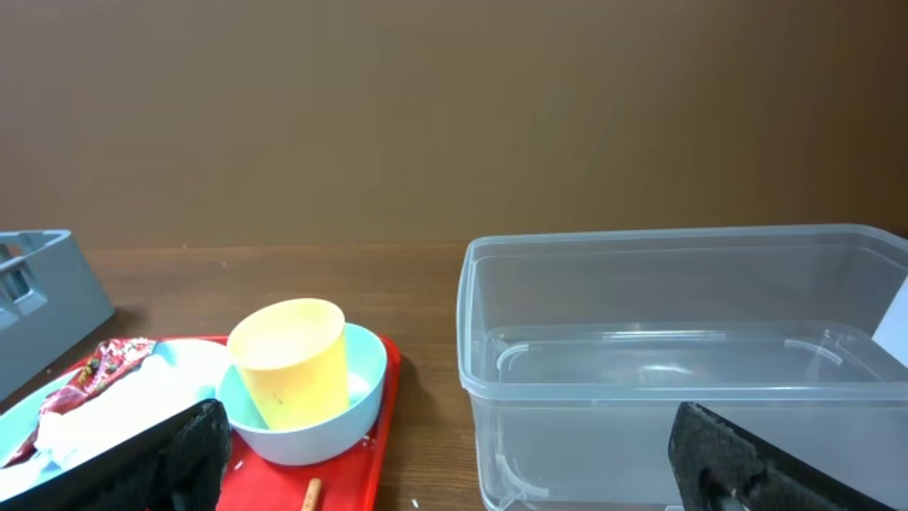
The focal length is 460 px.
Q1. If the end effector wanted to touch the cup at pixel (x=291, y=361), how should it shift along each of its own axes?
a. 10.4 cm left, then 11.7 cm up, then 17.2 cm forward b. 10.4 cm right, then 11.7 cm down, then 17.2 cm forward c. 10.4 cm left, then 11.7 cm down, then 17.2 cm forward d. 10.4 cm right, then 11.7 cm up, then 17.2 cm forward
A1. c.

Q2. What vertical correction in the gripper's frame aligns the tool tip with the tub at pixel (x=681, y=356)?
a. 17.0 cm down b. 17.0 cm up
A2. a.

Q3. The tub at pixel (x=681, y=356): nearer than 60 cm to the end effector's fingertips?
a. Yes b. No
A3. a.

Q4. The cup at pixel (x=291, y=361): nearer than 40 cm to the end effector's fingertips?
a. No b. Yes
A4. b.

